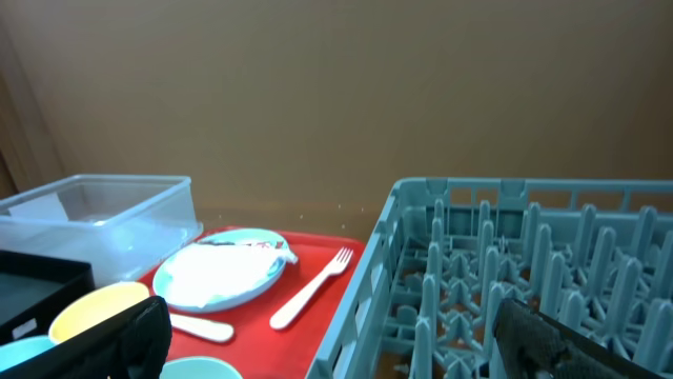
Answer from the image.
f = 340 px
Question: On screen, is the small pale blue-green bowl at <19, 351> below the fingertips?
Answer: Yes.

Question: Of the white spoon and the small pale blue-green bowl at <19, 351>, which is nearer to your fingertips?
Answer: That would be the white spoon.

